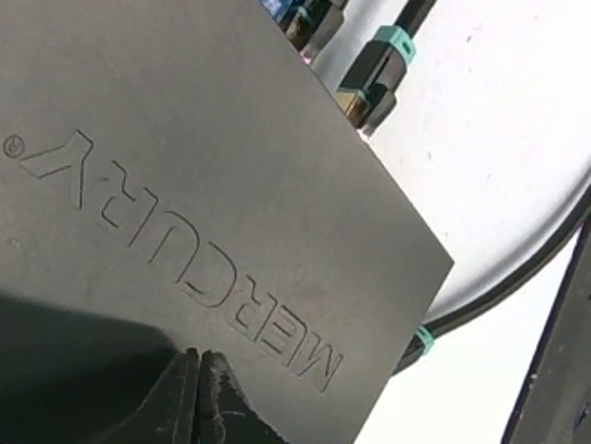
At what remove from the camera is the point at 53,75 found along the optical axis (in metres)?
0.117

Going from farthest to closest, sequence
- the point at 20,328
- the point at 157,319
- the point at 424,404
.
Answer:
the point at 424,404 > the point at 157,319 > the point at 20,328

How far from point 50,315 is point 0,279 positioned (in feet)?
0.041

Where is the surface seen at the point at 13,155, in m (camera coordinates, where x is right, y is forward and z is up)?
(-0.047, 0.114, 0.011)

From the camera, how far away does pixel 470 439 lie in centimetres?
31.3

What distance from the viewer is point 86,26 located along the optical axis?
0.120 meters

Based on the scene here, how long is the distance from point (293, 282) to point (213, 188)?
0.036 metres

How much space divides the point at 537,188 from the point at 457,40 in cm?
9.0

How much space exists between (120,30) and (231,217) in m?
0.046

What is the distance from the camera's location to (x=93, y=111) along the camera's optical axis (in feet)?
0.406

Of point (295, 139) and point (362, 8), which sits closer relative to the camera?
point (295, 139)

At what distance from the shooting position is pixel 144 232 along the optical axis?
136 millimetres

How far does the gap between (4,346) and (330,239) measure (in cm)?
8.5

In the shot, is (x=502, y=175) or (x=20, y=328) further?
(x=502, y=175)

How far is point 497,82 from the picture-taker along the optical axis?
26.8 centimetres

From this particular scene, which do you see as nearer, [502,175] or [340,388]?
[340,388]

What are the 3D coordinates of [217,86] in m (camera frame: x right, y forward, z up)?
(-0.016, 0.143, 0.027)

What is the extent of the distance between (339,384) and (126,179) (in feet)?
0.302

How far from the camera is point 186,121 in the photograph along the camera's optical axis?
0.139m

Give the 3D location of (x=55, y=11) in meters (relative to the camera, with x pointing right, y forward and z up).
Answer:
(-0.039, 0.116, 0.035)

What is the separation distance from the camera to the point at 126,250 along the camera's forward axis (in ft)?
0.439

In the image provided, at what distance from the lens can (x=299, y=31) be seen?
168 mm

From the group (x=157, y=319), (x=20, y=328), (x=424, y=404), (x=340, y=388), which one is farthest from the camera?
(x=424, y=404)
